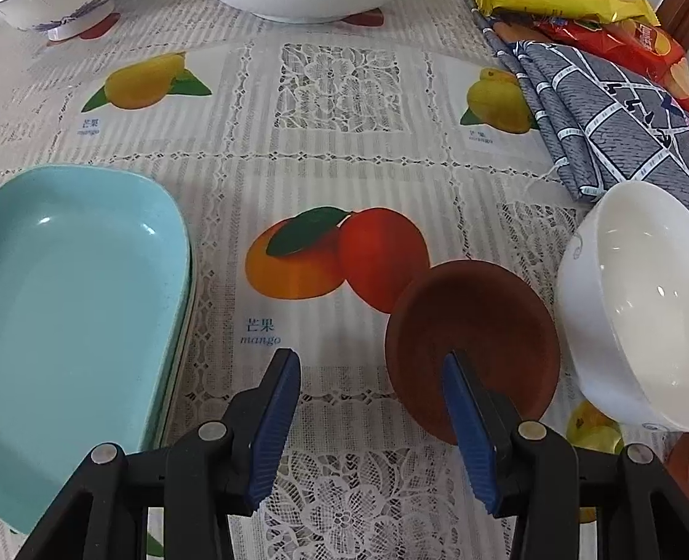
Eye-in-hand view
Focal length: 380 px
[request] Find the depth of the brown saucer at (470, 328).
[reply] 14.2 centimetres
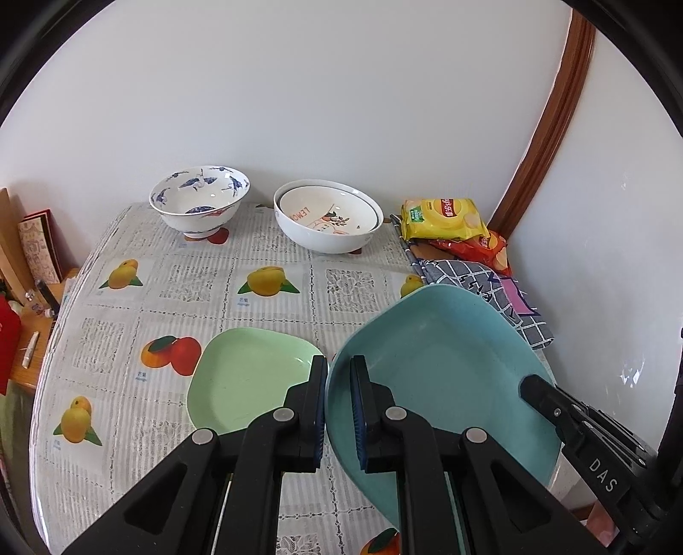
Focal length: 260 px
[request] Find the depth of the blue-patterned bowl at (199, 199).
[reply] 43.4 centimetres
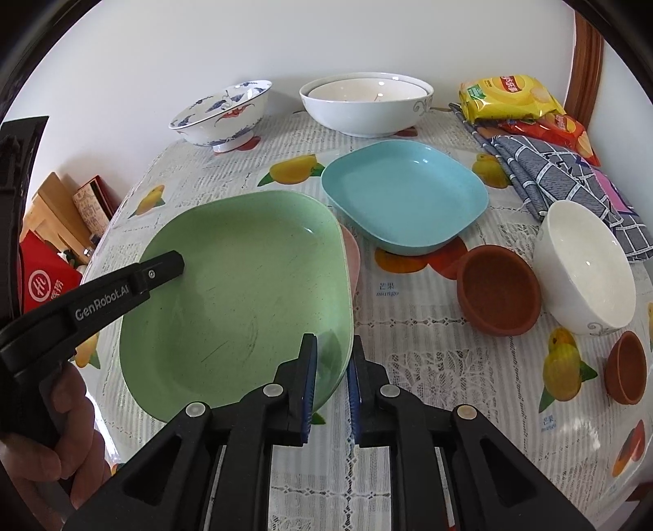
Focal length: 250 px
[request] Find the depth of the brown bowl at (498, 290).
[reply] 15.5 centimetres
